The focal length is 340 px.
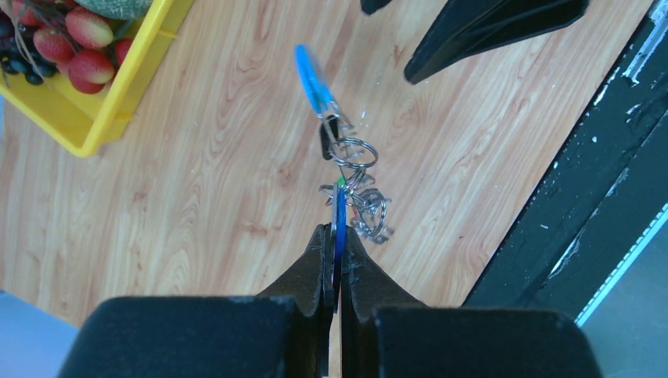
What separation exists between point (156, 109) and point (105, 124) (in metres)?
0.066

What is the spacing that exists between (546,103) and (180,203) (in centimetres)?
47.1

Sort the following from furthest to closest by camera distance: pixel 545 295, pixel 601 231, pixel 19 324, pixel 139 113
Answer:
pixel 19 324
pixel 139 113
pixel 545 295
pixel 601 231

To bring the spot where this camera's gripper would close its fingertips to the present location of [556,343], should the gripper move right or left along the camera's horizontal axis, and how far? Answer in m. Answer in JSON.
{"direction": "right", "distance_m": 0.021}

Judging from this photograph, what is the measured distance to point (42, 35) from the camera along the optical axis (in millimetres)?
359

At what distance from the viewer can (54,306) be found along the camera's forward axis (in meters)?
0.576

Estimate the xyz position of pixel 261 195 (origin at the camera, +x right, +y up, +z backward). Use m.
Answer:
(-0.104, -0.004, -0.449)

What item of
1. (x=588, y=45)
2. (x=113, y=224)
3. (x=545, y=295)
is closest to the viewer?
(x=588, y=45)

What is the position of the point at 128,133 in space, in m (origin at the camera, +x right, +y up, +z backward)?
(-0.291, 0.081, -0.464)

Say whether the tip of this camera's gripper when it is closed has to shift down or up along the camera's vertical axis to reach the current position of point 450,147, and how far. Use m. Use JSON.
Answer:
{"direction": "up", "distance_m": 0.068}

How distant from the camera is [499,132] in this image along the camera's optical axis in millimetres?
375

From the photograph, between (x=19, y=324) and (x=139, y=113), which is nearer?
(x=139, y=113)

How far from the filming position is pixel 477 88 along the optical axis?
368 millimetres

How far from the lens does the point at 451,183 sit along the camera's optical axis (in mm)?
398

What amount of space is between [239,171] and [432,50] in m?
0.341

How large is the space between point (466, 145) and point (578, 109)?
0.116m

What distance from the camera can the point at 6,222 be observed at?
1.803 feet

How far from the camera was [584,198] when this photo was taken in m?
0.371

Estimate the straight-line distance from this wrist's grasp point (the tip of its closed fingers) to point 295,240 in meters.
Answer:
0.316

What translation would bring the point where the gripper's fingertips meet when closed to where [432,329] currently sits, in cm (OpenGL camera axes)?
(1.0, 0.4, 11.7)

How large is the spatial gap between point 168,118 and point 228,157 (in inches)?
3.77

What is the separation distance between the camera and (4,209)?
1.784 ft

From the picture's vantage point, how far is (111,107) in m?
0.389

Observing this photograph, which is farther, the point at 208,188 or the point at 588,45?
the point at 208,188

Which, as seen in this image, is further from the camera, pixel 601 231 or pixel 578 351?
pixel 601 231

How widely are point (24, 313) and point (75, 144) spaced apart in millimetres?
412

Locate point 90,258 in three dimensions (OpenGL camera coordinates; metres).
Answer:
(-0.395, -0.105, -0.534)
